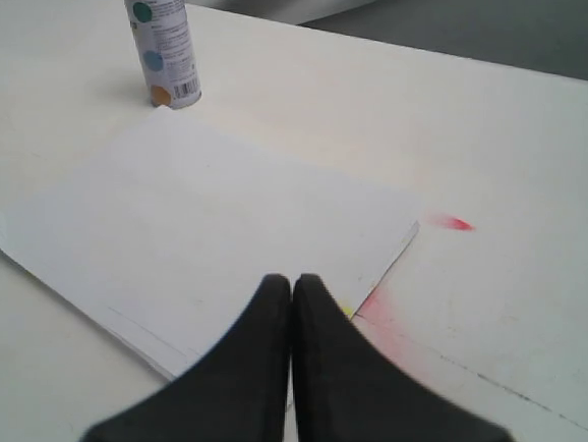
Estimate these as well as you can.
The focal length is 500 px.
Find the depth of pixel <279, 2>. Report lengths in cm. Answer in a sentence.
In camera coordinates, pixel <279, 2> has a depth of 101.1 cm.
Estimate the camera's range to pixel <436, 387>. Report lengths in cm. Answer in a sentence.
Looking through the camera, pixel <436, 387> is about 30.7 cm away.
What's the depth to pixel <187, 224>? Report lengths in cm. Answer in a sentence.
Pixel <187, 224> has a depth from the camera of 41.6 cm.
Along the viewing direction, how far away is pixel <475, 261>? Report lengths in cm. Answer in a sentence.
From where the picture was taken, pixel <475, 261> is about 37.8 cm away.
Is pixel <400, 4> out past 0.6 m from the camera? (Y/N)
Y
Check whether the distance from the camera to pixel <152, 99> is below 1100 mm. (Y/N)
Y
